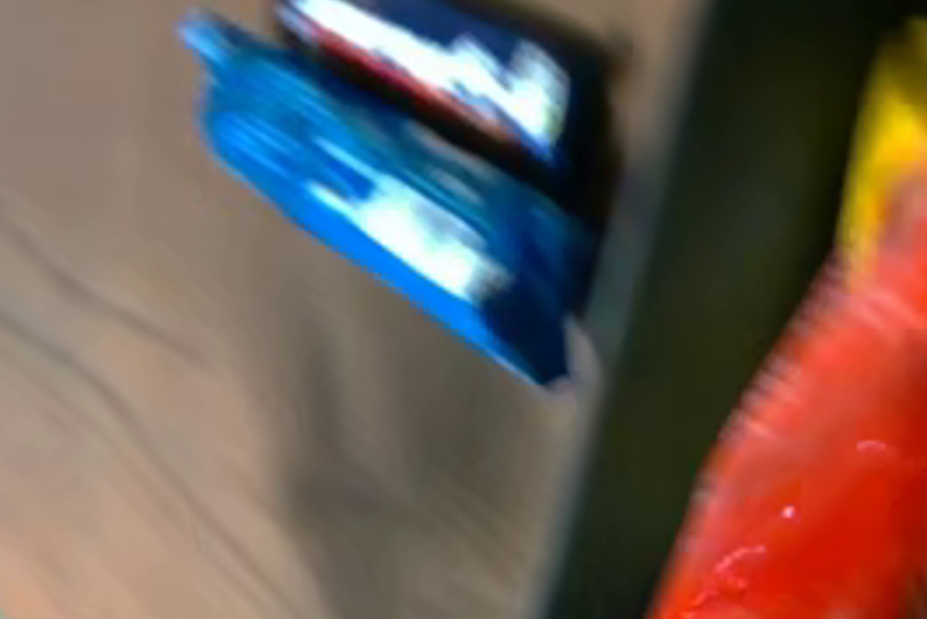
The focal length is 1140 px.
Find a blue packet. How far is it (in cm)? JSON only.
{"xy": [466, 239], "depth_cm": 29.1}
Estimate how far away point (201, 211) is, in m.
0.457
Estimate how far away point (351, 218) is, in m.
0.318
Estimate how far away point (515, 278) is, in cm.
29.0
